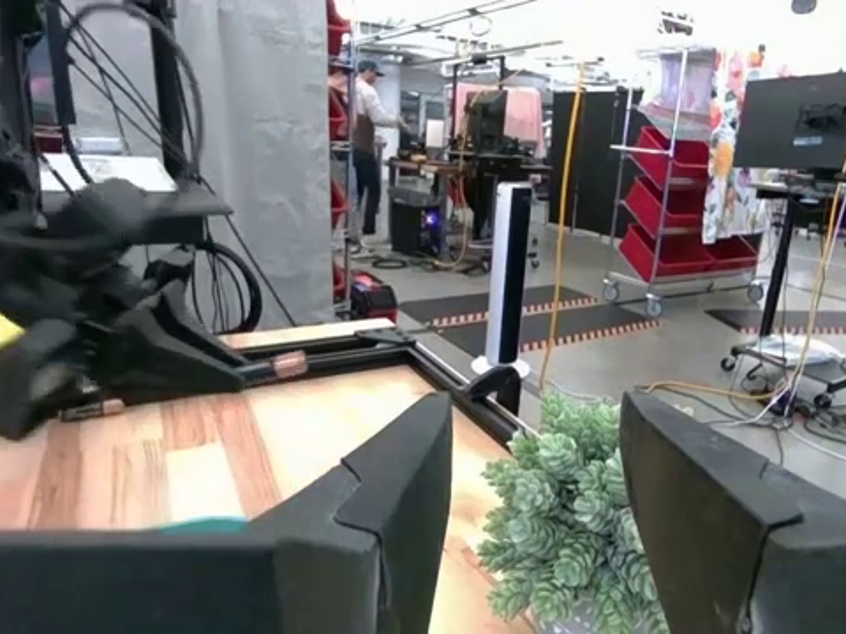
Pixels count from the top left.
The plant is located 176 mm from the end effector's fingertips.
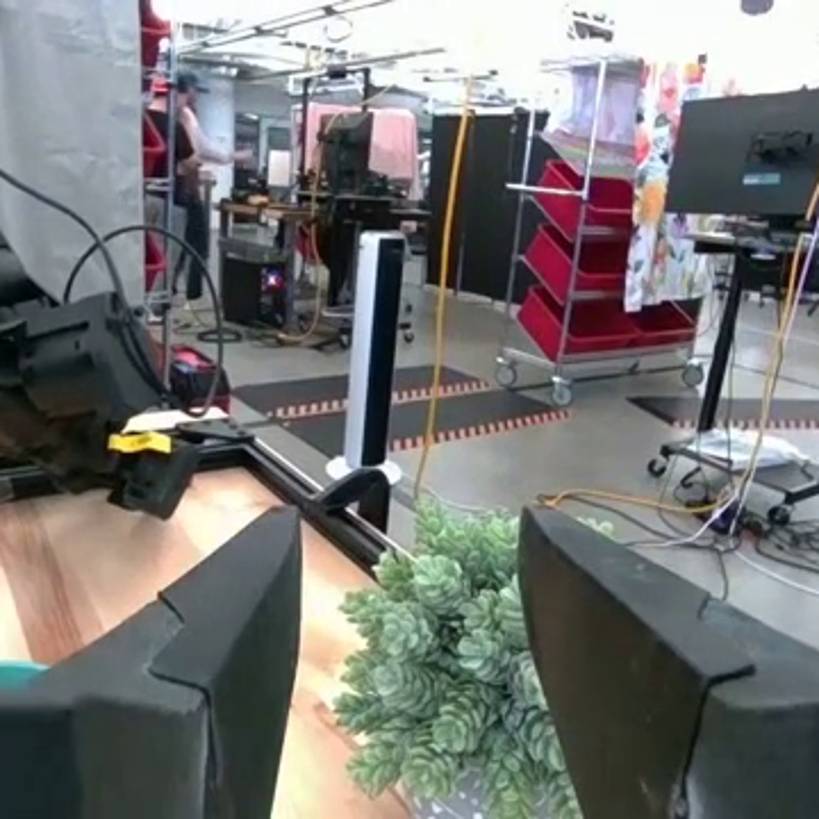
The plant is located 175 mm from the end effector's fingertips.
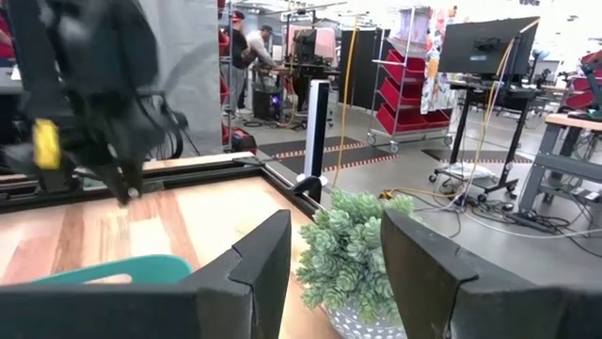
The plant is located 167 mm from the end effector's fingertips.
